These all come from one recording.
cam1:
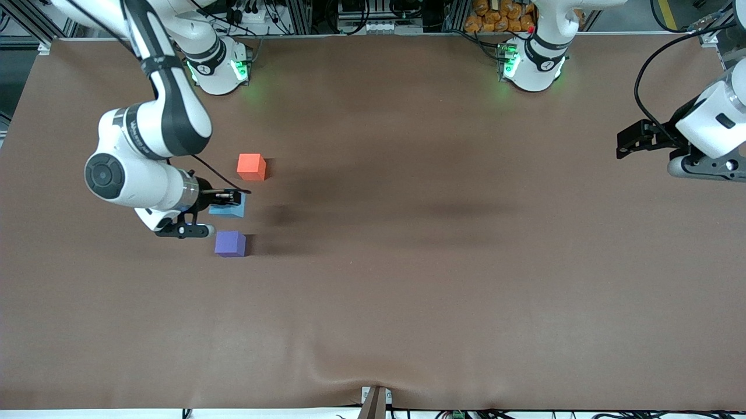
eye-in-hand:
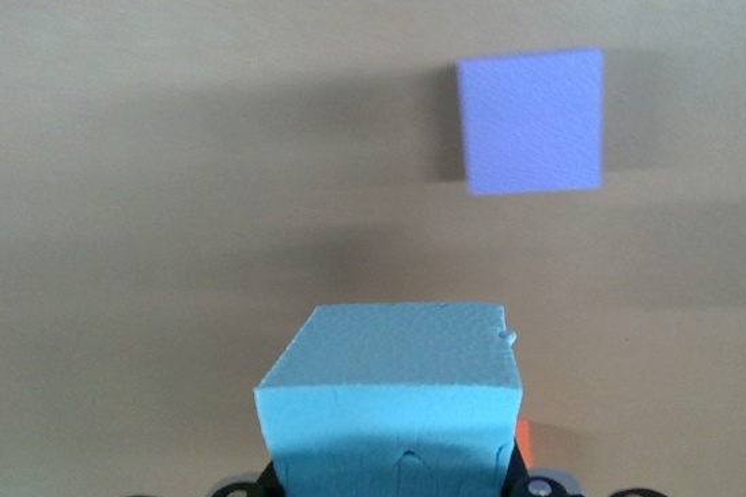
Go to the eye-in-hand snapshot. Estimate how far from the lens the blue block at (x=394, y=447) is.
Approximately 11.3 cm
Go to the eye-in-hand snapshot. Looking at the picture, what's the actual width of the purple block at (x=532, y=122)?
Approximately 5.8 cm
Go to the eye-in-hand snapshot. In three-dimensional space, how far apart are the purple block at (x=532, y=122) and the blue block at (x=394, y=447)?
Approximately 15.1 cm
